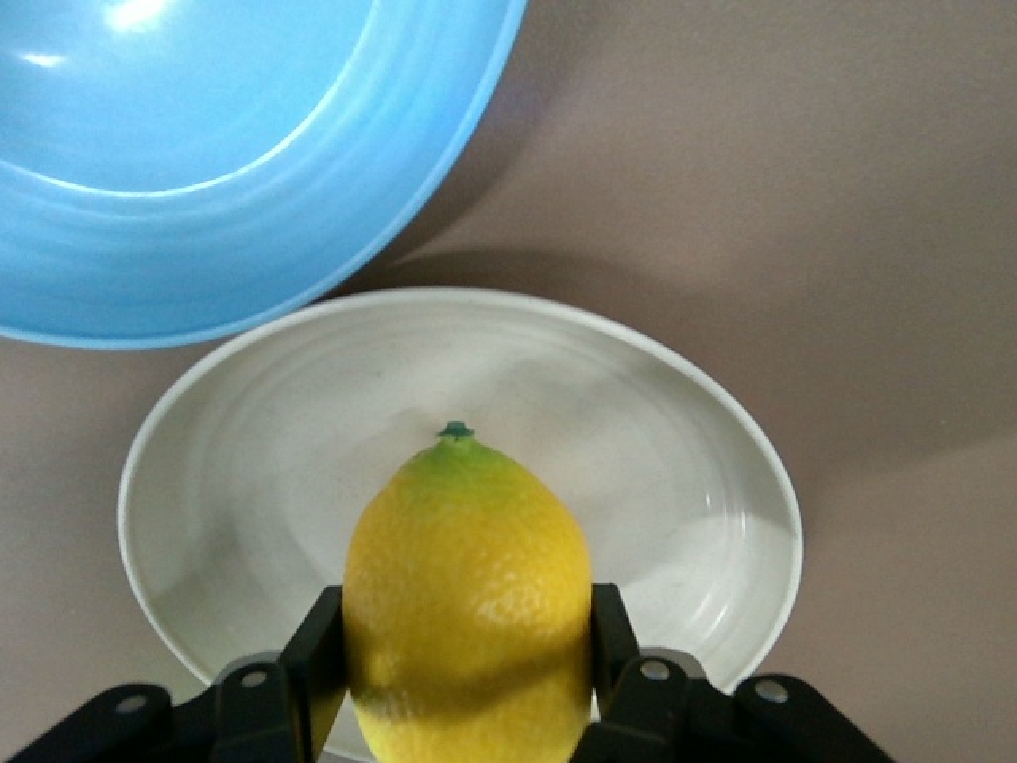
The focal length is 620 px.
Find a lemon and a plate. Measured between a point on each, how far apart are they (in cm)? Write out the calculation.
Lemon: pixel (467, 579), depth ≈ 12.8 cm
Plate: pixel (259, 460), depth ≈ 17.3 cm
Gap across the image ≈ 6.5 cm
Depth gap = 17.3 - 12.8 = 4.5 cm
Total distance = sqrt(gap across the image^2 + depth gap^2) = sqrt(6.5^2 + 4.5^2) = 7.9 cm
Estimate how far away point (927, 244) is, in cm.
15.4
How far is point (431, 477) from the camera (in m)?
0.146
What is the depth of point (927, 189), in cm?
14.7
